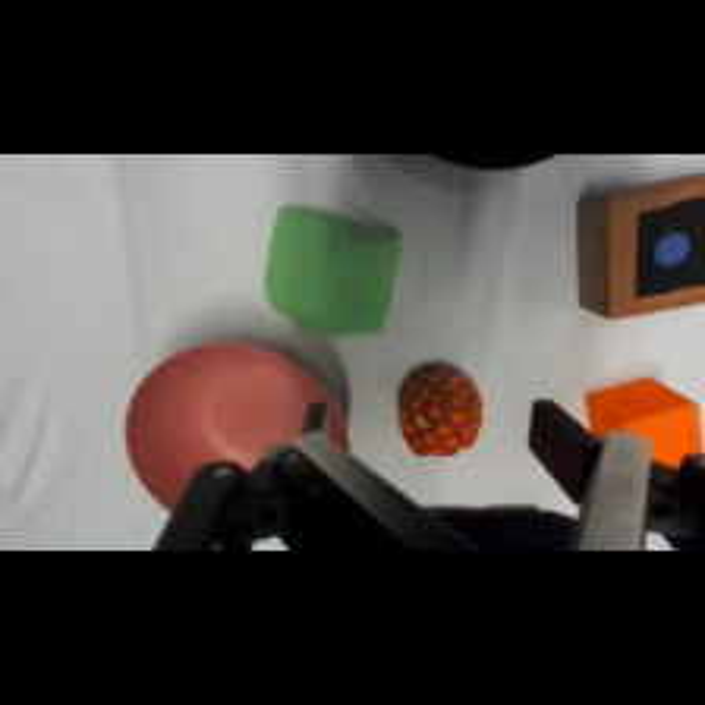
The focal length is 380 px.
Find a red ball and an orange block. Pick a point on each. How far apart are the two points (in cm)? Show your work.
Red ball: pixel (439, 410), depth ≈ 29.9 cm
Orange block: pixel (646, 420), depth ≈ 29.7 cm
Offset across the image ≈ 16.2 cm
Depth offset = 29.9 − 29.7 = 0.2 cm
Distance = √(offset across the image² + depth offset²) = √(16.2² + 0.2²) = 16.2 cm
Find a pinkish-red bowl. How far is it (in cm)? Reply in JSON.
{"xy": [225, 423], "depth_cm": 35.9}
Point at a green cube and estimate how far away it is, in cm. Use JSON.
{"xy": [328, 269], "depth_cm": 26.9}
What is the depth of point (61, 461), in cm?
37.8
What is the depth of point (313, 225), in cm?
27.3
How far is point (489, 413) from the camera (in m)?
0.351
